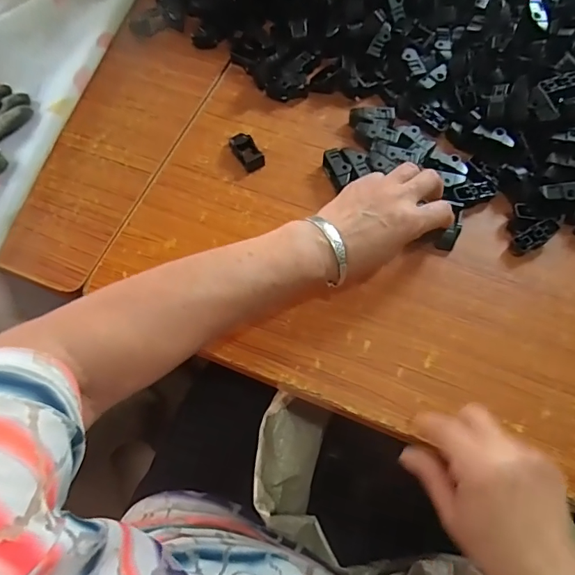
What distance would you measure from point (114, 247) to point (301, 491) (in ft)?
1.084

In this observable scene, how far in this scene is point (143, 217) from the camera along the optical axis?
47.8 cm

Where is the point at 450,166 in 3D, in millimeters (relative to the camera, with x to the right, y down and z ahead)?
(175, -131, 484)

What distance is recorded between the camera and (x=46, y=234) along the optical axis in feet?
1.541

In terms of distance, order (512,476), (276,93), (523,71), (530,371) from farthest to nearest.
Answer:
1. (276,93)
2. (523,71)
3. (530,371)
4. (512,476)

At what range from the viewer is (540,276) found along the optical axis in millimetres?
446

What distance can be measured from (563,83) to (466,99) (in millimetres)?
92

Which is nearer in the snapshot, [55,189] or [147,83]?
[55,189]

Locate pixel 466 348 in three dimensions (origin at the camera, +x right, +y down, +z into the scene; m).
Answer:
(0.166, 0.056, 0.415)

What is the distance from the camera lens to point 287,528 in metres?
0.447

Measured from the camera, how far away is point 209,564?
390 mm

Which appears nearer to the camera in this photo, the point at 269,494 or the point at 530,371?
the point at 530,371

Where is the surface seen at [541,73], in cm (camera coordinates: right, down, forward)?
(26.2, -22.1, 46.5)

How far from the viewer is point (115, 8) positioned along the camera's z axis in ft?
2.014

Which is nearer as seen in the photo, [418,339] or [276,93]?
[418,339]

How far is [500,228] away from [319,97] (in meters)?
0.259

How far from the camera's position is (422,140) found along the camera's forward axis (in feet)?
1.606

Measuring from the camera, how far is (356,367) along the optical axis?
414 millimetres

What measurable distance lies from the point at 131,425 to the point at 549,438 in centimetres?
74.9

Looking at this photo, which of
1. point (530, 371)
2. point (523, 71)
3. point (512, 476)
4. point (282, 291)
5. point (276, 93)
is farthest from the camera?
point (276, 93)

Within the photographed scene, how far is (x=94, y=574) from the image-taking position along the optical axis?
0.255 meters

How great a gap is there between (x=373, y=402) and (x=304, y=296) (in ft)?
0.387

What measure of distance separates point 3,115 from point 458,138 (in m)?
0.515
